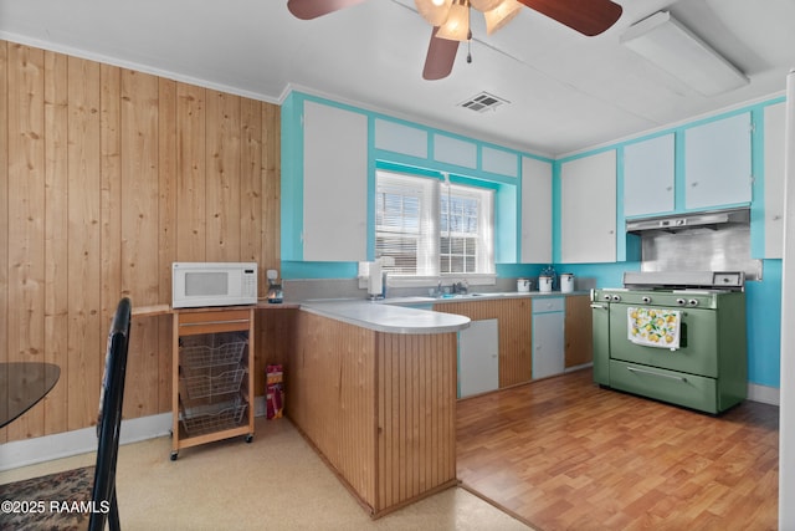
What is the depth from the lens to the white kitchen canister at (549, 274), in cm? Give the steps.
Edges: (548, 264), (548, 291)
Physical span across the view ≈ 34.8 cm
Span in pixels = 291 − 264 = 27 px
Focal length ≈ 380 px
Distance = focal length × physical span / span in pixels = 380 × 34.8 / 27 = 489.8 cm
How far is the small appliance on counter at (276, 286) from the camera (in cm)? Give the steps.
Edges: (274, 269), (275, 303)
Physical span across the view ≈ 26.2 cm
Span in pixels = √((275 − 274)² + (303 − 269)²) = 34 px
Distance = focal length × physical span / span in pixels = 380 × 26.2 / 34 = 292.8 cm
